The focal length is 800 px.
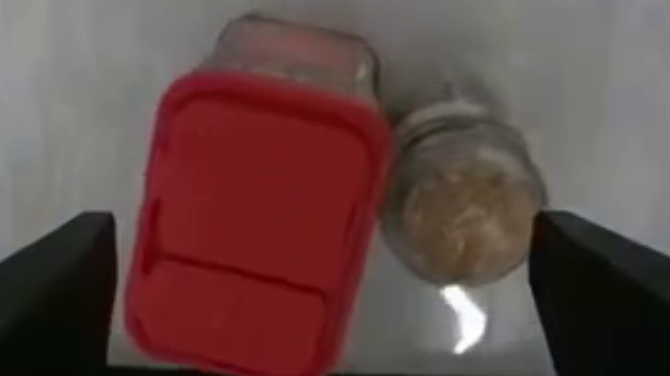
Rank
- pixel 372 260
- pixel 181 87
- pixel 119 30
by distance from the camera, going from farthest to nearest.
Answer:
pixel 372 260 → pixel 119 30 → pixel 181 87

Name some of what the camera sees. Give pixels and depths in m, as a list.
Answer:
- round tan-topped jar (461,189): 0.183 m
- red blocky spice container (253,226): 0.147 m

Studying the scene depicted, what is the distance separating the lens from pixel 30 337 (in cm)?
7.5

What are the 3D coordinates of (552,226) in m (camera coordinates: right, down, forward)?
(0.027, 0.005, 0.105)

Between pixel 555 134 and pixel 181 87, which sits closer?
pixel 181 87

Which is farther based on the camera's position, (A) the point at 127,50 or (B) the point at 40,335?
(A) the point at 127,50

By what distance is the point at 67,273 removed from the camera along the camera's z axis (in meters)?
0.08

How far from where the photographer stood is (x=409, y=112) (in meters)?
0.23

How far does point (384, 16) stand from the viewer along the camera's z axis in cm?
22.2

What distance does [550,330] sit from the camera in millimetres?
106

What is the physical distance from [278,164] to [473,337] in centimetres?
13.7

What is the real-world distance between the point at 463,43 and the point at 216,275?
0.363 ft

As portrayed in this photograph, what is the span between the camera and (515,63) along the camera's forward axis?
0.23 m

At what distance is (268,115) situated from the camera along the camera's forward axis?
140 millimetres

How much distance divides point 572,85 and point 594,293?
0.15 metres

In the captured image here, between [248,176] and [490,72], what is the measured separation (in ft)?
0.35

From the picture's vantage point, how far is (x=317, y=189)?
14.5 cm

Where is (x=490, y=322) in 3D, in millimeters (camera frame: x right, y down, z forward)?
(47, 41, 257)
